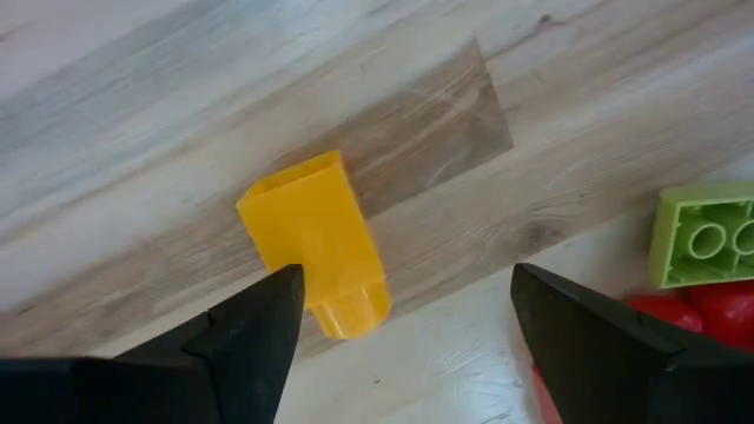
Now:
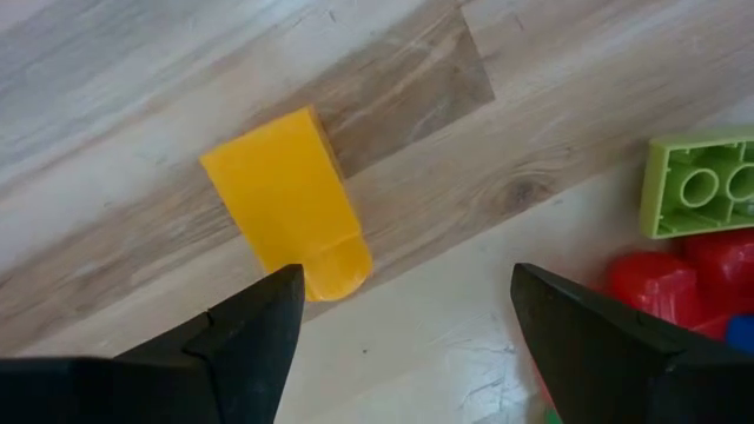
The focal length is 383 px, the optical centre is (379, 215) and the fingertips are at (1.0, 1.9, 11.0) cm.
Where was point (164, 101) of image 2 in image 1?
[197, 142]
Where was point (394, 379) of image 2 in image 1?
[403, 410]
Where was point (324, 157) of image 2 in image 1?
[350, 197]
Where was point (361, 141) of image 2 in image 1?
[383, 184]
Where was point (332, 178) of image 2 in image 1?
[357, 218]
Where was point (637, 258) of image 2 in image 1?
[645, 301]
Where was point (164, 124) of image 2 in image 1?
[195, 163]
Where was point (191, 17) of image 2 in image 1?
[227, 63]
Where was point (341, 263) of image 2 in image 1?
[364, 305]
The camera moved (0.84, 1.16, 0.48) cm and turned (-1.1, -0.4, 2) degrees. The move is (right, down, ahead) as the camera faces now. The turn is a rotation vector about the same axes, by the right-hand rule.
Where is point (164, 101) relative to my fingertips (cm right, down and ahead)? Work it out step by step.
Match in image 1: (197, 142)
Lens distortion: small
Corrected for the turn = (197, 142) rotated by (1.1, 0.4, -2) degrees = (197, 141)
Parallax in y = 141 − 101 = 40 px
Pixels from centre = 141 − 215 = -74 px
Depth = (focal length × move down − pixels from centre × move ahead) / parallax = (383 × 1.16 − (-74) × 0.48) / 40 = (444.28 − (-35.52)) / 40 = 479.8 / 40 = 12.0 cm
Right of the camera = (x − centre x) × depth / focal length = (164 − 379) × 12.0 / 383 = -6.7 cm
Down from the camera = (y − centre y) × depth / focal length = (101 − 215) × 12.0 / 383 = -3.6 cm
From the fingertips = (right, down, depth) − fingertips = (-6.7, -3.6, 12.0) − (1.0, 1.9, 11.0) = (-7.7, -5.5, 1.0) cm
Between the fingers? no
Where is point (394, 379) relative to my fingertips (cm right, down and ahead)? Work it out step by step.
Match in image 1: (403, 410)
Lens distortion: small
Corrected for the turn = (403, 410) rotated by (1.1, 0.4, -2) degrees = (412, 400)
Parallax in y = 400 − 379 = 21 px
Pixels from centre = 400 − 215 = 185 px
Depth = (focal length × move down − pixels from centre × move ahead) / parallax = (383 × 1.16 − 185 × 0.48) / 21 = (444.28 − 88.8) / 21 = 355.48 / 21 = 16.9 cm
Right of the camera = (x − centre x) × depth / focal length = (394 − 379) × 16.9 / 383 = 0.7 cm
Down from the camera = (y − centre y) × depth / focal length = (379 − 215) × 16.9 / 383 = 7.2 cm
From the fingertips = (right, down, depth) − fingertips = (0.7, 7.2, 16.9) − (1.0, 1.9, 11.0) = (-0.3, 5.3, 5.9) cm
Between the fingers? no
